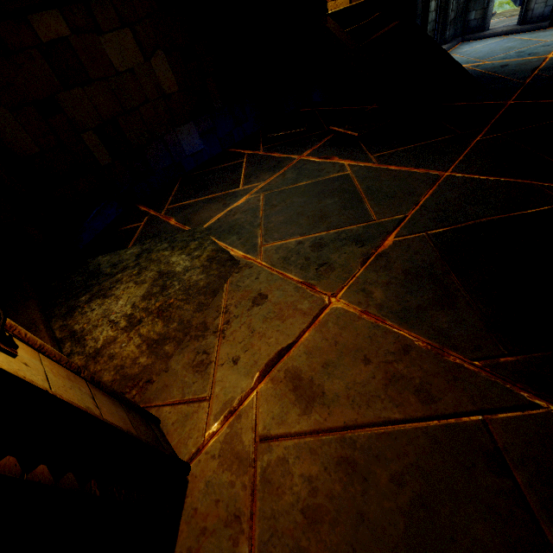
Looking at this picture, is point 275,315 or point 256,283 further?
point 256,283

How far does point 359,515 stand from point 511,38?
1197cm

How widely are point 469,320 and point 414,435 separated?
1.10m

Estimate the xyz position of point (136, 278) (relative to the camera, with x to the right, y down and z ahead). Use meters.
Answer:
(-1.85, 0.03, 3.67)

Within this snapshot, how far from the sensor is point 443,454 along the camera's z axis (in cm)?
176

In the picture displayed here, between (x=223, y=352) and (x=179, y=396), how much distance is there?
1.75 feet

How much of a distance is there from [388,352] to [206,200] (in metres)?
4.36

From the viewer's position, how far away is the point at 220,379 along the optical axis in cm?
253

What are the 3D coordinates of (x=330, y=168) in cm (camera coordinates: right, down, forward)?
(97, -193, 495)

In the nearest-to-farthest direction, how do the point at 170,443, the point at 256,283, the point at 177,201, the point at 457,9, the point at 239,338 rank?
the point at 170,443, the point at 239,338, the point at 256,283, the point at 177,201, the point at 457,9

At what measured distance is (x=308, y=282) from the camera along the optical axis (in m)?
3.11

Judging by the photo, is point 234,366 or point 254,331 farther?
point 254,331

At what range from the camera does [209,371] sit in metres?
2.61

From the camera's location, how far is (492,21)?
32.8 feet

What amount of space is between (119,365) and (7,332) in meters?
1.57

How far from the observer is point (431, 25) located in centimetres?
771

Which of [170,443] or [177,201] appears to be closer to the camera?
[170,443]

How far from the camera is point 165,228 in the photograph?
4.93 metres

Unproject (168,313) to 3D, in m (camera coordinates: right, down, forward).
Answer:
(-1.24, 0.42, 3.17)

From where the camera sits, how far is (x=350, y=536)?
5.25ft

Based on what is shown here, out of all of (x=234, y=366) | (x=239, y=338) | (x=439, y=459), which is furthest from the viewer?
(x=239, y=338)

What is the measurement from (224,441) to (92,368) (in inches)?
64.8

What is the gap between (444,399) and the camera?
1966 mm
